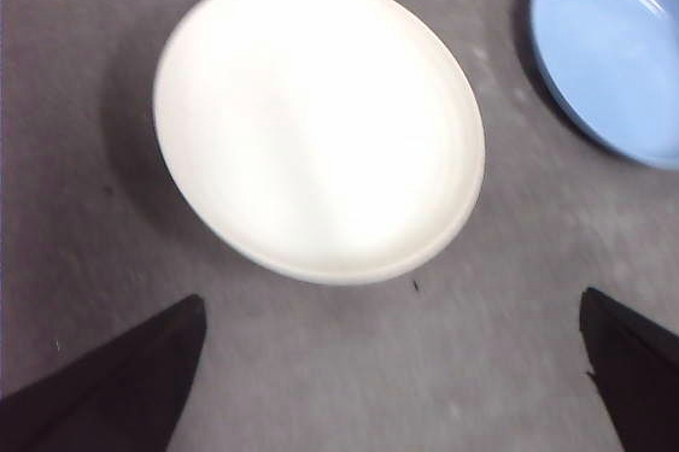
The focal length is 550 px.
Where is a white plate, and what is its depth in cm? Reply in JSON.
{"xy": [320, 125], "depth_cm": 35.4}
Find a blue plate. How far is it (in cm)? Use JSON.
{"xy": [631, 60], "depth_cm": 48.4}
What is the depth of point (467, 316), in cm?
34.8
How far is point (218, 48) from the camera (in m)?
0.334
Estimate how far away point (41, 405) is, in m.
0.078
